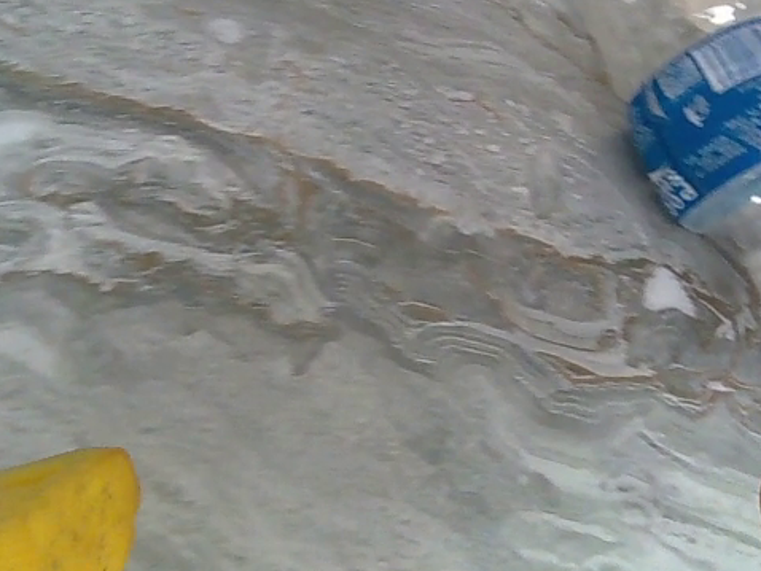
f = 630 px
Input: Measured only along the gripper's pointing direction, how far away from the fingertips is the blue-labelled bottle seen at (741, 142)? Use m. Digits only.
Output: 0.123
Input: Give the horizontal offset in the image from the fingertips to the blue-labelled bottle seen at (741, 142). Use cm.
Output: right: 9.3
